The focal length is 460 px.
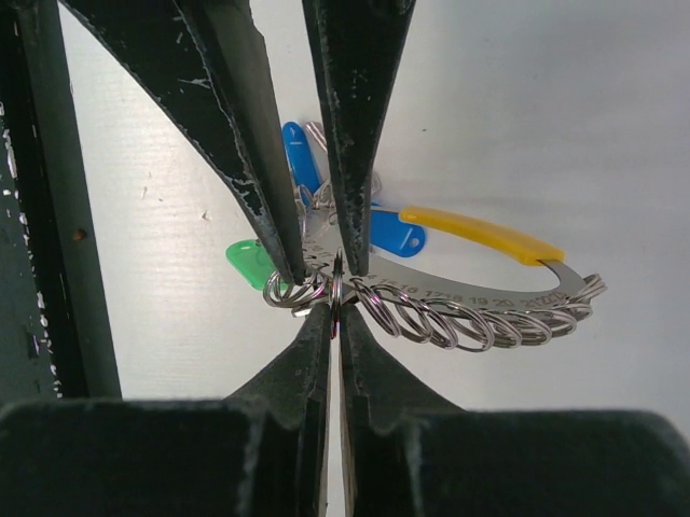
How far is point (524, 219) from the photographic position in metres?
0.272

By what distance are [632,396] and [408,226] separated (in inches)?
7.46

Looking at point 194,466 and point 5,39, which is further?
point 5,39

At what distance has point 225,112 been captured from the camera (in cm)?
8.8

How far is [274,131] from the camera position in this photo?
118 mm

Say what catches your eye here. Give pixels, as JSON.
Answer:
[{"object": "yellow-orange sleeve", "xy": [467, 232]}]

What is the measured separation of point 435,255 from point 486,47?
0.118 m

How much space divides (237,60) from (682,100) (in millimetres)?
267

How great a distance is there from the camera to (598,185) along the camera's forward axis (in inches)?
10.49

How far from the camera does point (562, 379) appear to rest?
30.0 centimetres

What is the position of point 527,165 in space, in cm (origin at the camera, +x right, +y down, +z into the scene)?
(10.4, -5.3, 26.4)

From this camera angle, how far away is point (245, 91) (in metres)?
0.094

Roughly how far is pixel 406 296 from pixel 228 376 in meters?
0.204

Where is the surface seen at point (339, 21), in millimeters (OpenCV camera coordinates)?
(-1, -39, 76)

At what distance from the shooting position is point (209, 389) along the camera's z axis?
0.308 metres

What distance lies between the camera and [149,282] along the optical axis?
288mm

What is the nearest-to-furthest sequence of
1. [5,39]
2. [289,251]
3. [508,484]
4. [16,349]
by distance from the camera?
[508,484], [289,251], [5,39], [16,349]

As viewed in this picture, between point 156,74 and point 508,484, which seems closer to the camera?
point 508,484
